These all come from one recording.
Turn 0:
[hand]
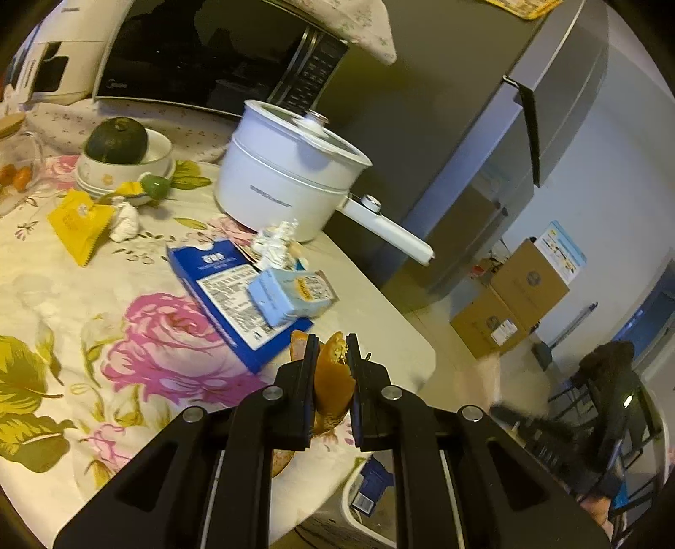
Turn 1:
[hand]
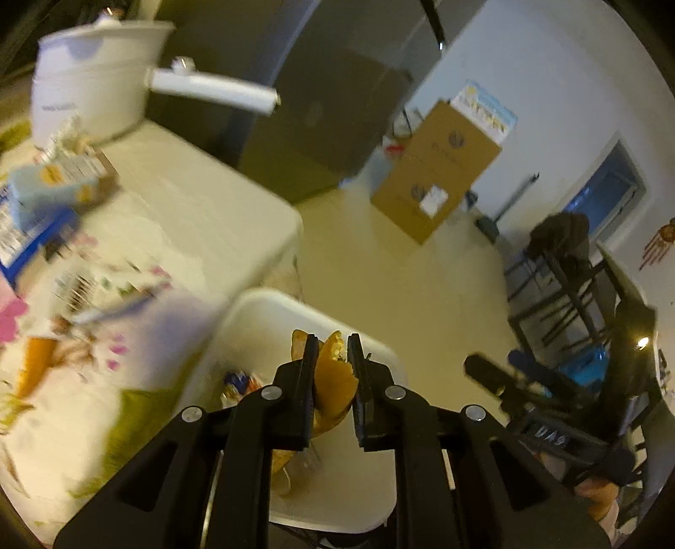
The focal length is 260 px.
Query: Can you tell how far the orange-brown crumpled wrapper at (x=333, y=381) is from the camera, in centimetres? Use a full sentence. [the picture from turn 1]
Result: Seen from the camera, the orange-brown crumpled wrapper at (x=333, y=381) lies at a depth of 8.7 cm.
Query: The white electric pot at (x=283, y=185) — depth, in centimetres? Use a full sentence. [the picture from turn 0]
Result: The distance from the camera to the white electric pot at (x=283, y=185) is 34.2 cm.
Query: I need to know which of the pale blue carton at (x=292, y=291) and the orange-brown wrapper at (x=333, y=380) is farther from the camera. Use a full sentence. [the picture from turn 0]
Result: From the camera's viewpoint, the farther of the pale blue carton at (x=292, y=291) and the orange-brown wrapper at (x=333, y=380) is the pale blue carton.
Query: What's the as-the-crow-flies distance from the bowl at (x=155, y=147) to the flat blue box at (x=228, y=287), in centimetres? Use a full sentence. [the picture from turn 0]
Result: Measured point to point, the bowl at (x=155, y=147) and the flat blue box at (x=228, y=287) are 26.9 cm apart.
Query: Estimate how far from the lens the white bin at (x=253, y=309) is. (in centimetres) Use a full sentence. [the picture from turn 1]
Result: The range from the camera to the white bin at (x=253, y=309) is 27.1 cm.
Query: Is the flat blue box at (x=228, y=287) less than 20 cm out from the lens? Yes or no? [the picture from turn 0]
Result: no
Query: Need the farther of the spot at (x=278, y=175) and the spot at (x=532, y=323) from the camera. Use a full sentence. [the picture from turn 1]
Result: When the spot at (x=278, y=175) and the spot at (x=532, y=323) are compared by camera distance, the farther is the spot at (x=532, y=323).
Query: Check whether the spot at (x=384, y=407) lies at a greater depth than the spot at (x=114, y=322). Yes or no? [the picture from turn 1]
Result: no
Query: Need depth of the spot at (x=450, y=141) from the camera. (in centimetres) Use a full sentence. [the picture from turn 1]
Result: In camera coordinates, the spot at (x=450, y=141) has a depth of 89.0 cm.
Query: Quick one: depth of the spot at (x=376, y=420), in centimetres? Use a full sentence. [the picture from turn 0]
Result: By my estimate, the spot at (x=376, y=420) is 7.0 cm from the camera.
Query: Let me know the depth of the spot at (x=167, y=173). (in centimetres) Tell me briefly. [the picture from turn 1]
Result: The depth at the spot at (x=167, y=173) is 24.8 cm.
